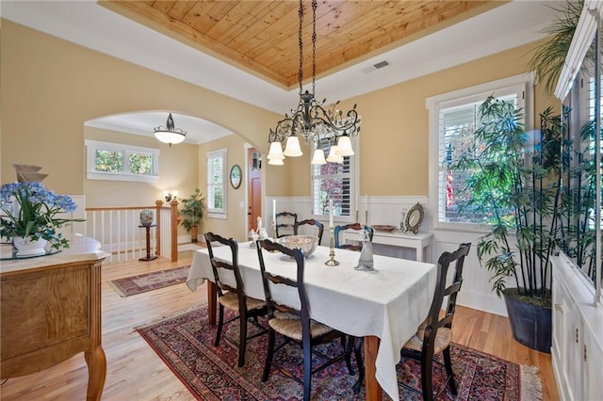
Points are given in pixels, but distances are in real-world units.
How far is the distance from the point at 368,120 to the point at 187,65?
2549 mm

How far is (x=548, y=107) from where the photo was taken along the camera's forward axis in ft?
8.18

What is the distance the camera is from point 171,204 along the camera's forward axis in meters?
5.11

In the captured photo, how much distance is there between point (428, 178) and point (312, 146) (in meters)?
2.05

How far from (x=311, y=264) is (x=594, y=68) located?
202 cm

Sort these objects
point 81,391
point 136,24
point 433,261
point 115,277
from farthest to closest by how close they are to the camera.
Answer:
point 115,277 > point 433,261 > point 136,24 > point 81,391

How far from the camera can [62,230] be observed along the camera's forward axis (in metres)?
2.68

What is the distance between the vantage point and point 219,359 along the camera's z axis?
210 centimetres

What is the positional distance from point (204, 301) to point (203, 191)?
455cm

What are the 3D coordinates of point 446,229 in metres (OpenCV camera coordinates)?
(1.75, 0.35, 3.14)

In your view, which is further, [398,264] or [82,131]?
[82,131]

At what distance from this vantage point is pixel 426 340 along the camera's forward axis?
1436mm

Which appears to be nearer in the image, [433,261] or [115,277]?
[433,261]

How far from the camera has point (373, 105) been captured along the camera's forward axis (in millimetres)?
3797

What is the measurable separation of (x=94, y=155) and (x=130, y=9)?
4.31 m

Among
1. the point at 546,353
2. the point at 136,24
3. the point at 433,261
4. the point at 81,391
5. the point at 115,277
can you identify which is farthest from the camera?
the point at 115,277

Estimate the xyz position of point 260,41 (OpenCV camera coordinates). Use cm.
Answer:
(-48, -187, 306)

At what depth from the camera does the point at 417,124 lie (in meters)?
3.37

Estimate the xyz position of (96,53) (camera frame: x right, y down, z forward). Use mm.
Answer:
(-2159, -1554, 2740)

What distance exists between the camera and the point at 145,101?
3094 millimetres

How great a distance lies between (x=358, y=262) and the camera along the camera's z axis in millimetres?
1982

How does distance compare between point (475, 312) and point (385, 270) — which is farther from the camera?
point (475, 312)

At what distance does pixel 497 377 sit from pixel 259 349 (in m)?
1.80
